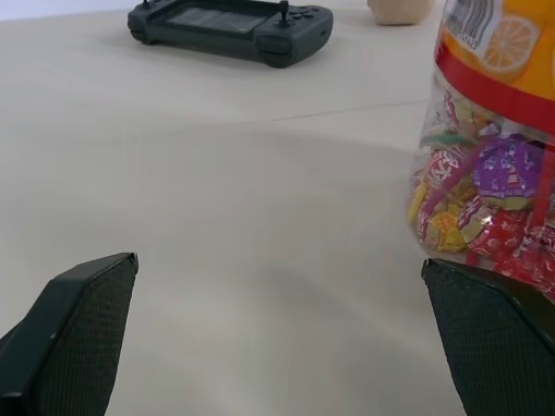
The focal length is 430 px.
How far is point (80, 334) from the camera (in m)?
0.069
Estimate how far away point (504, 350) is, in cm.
7.0
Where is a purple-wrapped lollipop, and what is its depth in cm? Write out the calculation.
Position in the image: (508, 166)
Opposite edges: (500, 206), (512, 135)
Apparent span = sqrt((512 - 500)^2 + (206 - 135)^2) = 72 px
Actual span: about 2.4 cm
Distance from the camera = focal length * actual span / apparent span = 430 * 2.4 / 72 = 14.3 cm
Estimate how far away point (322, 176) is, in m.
0.241
